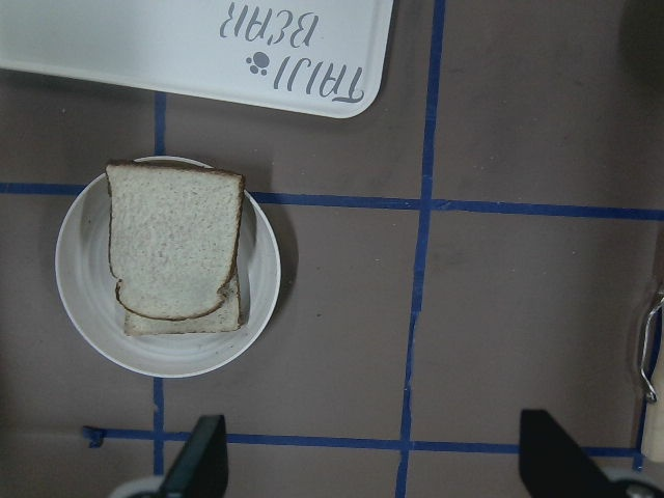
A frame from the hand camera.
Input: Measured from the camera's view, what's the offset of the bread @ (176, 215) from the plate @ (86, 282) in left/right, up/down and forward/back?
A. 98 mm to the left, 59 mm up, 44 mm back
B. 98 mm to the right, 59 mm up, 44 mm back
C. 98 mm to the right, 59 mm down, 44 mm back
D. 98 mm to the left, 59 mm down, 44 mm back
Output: B
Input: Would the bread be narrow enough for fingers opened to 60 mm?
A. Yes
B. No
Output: B
